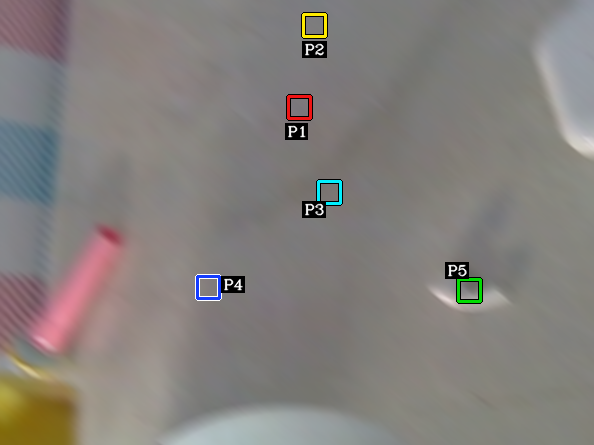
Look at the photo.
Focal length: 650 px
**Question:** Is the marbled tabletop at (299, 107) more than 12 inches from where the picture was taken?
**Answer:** Yes

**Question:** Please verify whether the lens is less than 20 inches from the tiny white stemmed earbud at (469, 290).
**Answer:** Yes

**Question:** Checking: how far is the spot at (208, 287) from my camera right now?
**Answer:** 17.1 inches

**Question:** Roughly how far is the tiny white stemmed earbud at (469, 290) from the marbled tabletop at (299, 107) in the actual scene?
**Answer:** 6.5 inches

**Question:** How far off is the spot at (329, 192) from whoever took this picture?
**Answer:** 14.1 inches

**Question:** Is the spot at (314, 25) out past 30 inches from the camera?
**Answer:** No

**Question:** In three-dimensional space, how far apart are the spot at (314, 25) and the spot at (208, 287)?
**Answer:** 7.1 inches

